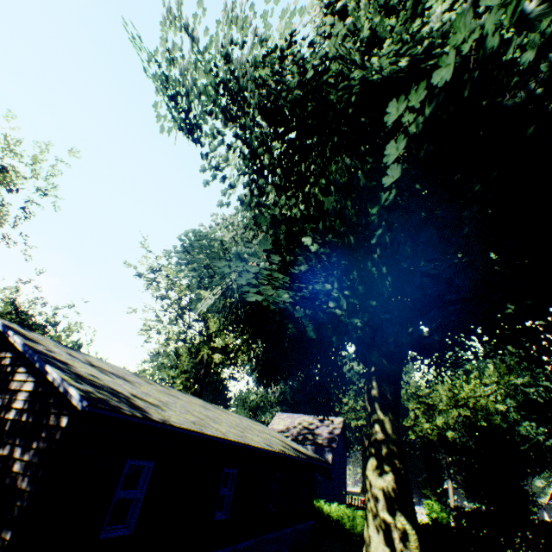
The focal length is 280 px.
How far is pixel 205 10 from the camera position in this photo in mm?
9188

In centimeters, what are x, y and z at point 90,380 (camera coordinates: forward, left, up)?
(733, 491, -278)

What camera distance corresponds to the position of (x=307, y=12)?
8578mm

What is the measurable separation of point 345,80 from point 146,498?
12735 millimetres

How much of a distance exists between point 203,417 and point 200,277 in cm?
625

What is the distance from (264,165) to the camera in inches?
371

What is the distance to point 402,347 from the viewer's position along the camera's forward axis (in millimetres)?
13555

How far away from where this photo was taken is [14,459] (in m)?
6.21

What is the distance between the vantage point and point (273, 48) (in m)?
8.12

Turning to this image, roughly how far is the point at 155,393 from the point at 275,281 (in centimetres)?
639

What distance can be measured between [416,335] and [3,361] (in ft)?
40.9

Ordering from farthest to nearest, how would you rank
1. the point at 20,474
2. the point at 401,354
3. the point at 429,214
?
the point at 401,354, the point at 429,214, the point at 20,474

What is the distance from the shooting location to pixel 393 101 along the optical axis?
4578mm

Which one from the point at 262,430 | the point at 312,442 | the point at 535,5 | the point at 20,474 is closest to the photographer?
the point at 535,5

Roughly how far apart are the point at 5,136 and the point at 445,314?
30.1m

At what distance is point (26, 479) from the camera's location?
5.75 meters

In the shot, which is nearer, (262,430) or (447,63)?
(447,63)

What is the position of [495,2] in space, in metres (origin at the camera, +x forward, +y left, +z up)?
(4.43, -3.53, 4.40)

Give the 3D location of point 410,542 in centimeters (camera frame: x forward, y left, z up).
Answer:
(908, -441, -875)

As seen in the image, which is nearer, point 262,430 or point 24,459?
point 24,459

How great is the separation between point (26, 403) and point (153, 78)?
10.2 m

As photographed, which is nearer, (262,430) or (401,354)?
(401,354)

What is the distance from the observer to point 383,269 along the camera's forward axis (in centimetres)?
702
